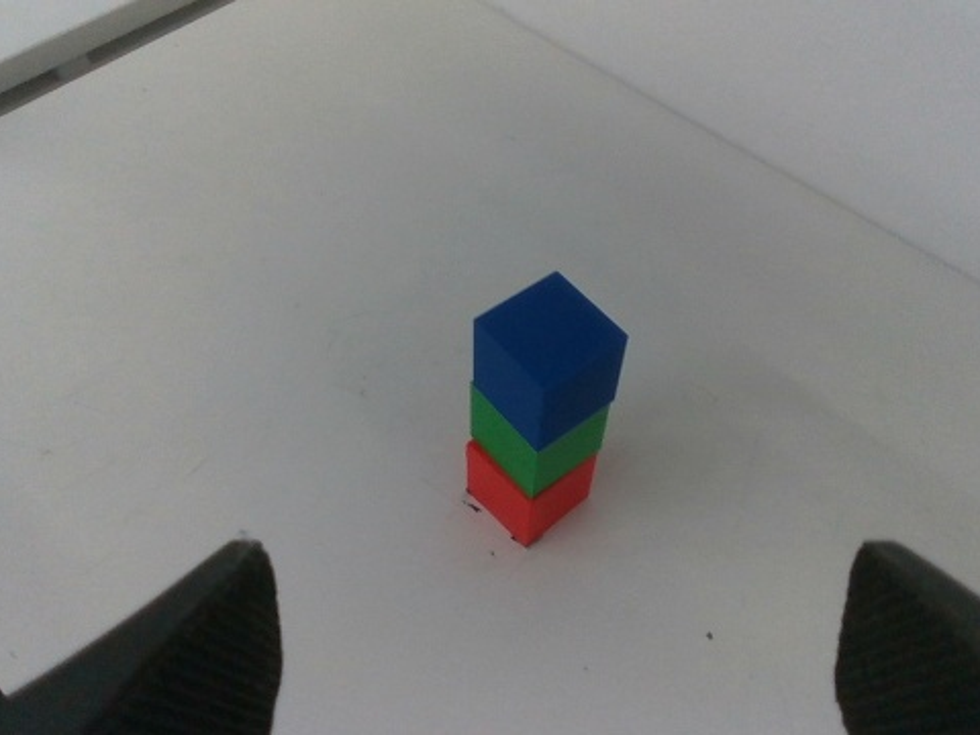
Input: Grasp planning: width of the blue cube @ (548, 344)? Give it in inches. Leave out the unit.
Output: 2.6
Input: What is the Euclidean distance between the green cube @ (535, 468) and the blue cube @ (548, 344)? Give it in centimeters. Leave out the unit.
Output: 7.2
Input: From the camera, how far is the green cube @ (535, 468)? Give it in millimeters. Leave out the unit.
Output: 440
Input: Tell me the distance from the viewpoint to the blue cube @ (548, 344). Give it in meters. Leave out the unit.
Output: 0.398
